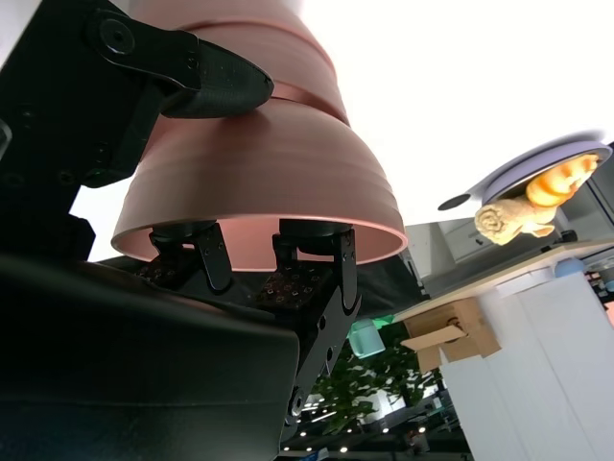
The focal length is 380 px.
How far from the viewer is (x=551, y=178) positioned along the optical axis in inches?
21.28

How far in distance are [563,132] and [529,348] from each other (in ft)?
5.611

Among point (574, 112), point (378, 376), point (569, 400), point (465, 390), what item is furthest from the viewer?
point (378, 376)

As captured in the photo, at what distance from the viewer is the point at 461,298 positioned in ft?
6.362

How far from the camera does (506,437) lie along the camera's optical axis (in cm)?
190.6

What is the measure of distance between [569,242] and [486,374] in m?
0.812

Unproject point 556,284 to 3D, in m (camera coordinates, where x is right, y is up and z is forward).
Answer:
(1.198, -0.250, 1.813)

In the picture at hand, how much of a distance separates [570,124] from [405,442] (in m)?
4.654

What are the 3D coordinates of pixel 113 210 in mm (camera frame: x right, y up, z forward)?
(-175, 20, 337)

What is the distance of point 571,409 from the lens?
1.743m

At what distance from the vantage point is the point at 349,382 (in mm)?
3713

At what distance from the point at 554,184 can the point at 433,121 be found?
0.953 ft

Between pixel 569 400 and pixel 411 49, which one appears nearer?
pixel 411 49

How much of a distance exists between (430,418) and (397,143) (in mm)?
4642

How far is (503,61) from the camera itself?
0.322m

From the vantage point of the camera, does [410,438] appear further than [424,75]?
Yes

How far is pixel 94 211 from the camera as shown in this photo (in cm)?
32.9

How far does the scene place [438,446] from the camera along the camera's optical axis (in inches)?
167.78

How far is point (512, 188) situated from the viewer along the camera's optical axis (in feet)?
1.889

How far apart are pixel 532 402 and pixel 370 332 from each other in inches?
52.52

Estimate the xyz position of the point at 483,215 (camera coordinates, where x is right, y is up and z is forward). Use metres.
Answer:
(0.266, 0.027, 0.578)

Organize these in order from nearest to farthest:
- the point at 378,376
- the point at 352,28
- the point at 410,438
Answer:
the point at 352,28 → the point at 378,376 → the point at 410,438

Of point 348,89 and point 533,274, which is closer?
point 348,89
